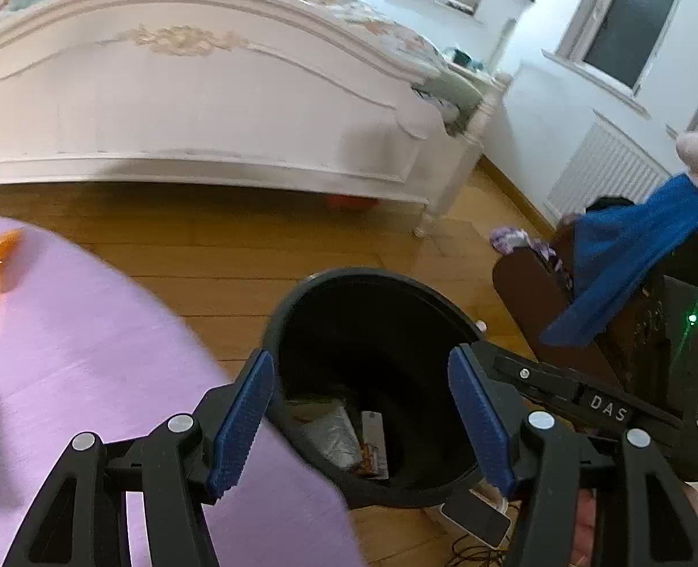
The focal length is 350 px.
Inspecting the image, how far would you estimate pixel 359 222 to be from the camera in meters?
1.30

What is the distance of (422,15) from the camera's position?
2076 millimetres

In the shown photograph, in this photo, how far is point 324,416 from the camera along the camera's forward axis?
505 mm

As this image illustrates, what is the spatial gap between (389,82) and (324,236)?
0.54 m

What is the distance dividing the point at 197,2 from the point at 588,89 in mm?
1936

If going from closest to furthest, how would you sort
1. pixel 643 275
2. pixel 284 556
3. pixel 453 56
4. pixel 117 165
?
1. pixel 284 556
2. pixel 643 275
3. pixel 117 165
4. pixel 453 56

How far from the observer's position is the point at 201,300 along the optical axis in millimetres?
842

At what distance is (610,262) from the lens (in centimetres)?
75.8

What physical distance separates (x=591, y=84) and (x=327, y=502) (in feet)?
7.17

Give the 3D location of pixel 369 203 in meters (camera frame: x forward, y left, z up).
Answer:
(1.320, -0.077, 0.302)

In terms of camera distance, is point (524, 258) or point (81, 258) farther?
point (524, 258)

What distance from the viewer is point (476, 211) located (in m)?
1.75

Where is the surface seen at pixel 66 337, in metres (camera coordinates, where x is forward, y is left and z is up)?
(0.141, 0.149, -0.031)

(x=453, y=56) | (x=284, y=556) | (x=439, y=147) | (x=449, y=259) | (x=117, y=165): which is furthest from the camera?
(x=453, y=56)

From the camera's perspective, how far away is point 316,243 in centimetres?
113.4

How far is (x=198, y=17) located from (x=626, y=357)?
1.42m

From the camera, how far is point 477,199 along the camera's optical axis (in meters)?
1.86

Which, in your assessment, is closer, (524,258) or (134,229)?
(134,229)

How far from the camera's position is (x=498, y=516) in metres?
0.54

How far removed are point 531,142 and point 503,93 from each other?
112.5 cm

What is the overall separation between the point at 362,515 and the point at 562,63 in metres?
2.36

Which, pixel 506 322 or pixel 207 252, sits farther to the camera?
pixel 506 322

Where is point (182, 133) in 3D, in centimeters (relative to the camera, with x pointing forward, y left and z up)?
(79.9, 44.4, 39.1)
